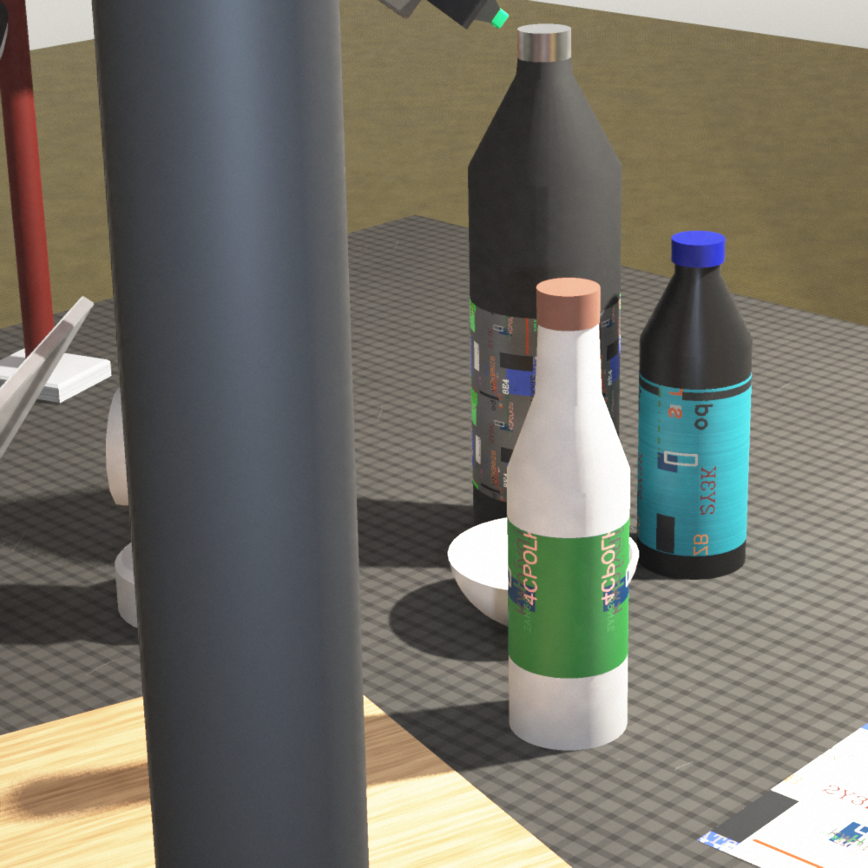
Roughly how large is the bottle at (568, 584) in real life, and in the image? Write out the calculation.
Physical size ≈ 23.5 cm
Opposite edges: (568, 278), (568, 749)
Size in pixels = 749 − 278 = 471 px
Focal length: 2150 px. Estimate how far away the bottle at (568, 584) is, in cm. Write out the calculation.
Depth = focal length × physical size ÷ size in pixels = 2150 × 23.5 ÷ 471 = 107.3 cm
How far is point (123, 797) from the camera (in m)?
1.034
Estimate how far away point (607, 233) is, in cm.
121.6
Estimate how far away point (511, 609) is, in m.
1.064
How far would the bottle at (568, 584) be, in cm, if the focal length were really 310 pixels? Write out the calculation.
Depth = focal length × physical size ÷ size in pixels = 310 × 23.5 ÷ 471 = 15.5 cm
